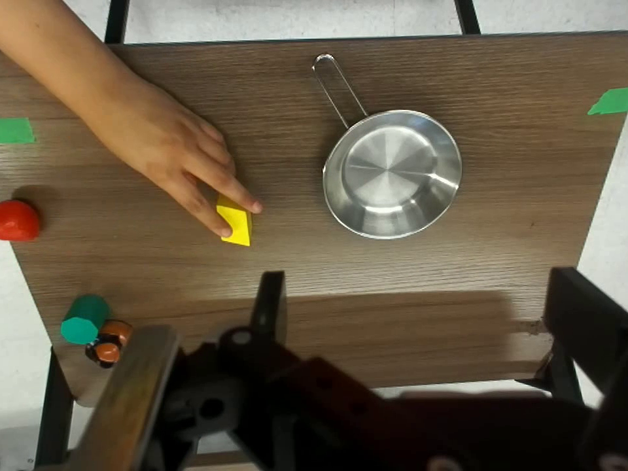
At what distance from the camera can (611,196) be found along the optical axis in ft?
4.04

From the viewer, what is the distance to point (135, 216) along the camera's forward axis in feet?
1.62

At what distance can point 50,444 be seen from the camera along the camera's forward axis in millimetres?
573

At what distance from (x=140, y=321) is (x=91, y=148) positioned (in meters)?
0.21

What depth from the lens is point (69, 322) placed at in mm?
512

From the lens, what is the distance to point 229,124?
45.0 centimetres

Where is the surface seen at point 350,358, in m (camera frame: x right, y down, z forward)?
(0.046, 0.154, 0.597)

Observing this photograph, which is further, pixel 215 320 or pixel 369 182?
pixel 215 320

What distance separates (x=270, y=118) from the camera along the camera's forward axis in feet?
1.47

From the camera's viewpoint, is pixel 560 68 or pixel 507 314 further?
pixel 507 314

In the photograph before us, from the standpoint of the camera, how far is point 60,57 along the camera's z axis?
1.164ft

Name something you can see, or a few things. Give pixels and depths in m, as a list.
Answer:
- yellow block [239,226]: 0.462 m
- silver pan [390,172]: 0.475 m
- teal cylinder [86,318]: 0.512 m

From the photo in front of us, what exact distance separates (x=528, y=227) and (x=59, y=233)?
1.619 feet

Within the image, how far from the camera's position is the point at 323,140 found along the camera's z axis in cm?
46.1

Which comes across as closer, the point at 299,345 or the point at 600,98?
the point at 600,98

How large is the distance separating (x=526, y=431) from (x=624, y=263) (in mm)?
1521

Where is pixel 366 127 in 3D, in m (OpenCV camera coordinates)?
(0.049, -0.101, 0.446)

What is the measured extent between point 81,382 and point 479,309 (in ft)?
1.63
